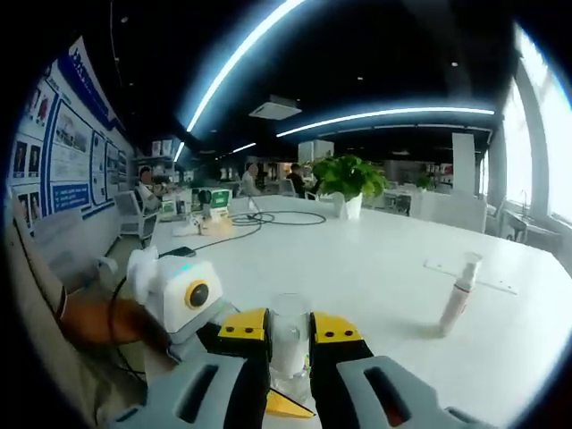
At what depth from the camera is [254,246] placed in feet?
1.79

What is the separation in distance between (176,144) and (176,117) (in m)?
1.02

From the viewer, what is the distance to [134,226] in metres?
1.65

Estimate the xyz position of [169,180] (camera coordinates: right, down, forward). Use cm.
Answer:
(-338.0, -107.0, 425.2)

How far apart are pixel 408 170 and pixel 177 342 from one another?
5.39 m

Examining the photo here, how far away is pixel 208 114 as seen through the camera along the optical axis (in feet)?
12.06

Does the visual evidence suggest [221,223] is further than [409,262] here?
Yes

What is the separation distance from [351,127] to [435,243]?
4.70 m

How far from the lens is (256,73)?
2337mm

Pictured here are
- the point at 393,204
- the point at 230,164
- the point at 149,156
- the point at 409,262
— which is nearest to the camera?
the point at 409,262

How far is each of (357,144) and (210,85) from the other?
159.16 inches

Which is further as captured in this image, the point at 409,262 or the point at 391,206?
the point at 391,206

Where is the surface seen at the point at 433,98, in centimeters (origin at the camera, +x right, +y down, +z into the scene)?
(248.1, -216.4, 213.7)

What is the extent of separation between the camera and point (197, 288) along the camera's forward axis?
0.423 feet

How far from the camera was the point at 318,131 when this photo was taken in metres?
4.78

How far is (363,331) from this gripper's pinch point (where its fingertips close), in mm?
157

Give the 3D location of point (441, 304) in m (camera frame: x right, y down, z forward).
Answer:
(0.261, 0.149, 0.236)

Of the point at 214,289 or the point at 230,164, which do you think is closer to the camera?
the point at 214,289

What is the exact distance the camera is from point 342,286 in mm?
336

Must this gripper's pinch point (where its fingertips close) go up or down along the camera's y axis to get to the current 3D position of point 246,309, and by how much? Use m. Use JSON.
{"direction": "down", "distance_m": 0.084}

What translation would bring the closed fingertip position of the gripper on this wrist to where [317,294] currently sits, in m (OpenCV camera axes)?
(0.030, 0.075, 0.186)

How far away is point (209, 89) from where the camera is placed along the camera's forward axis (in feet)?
8.01

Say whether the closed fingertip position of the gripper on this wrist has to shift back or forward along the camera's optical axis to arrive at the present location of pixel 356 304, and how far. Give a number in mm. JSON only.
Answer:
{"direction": "forward", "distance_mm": 152}

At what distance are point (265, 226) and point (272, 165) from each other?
15.231 ft

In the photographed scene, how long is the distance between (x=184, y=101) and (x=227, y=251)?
4.05 metres

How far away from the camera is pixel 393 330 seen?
20.8cm

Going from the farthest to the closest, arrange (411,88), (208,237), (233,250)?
(411,88)
(208,237)
(233,250)
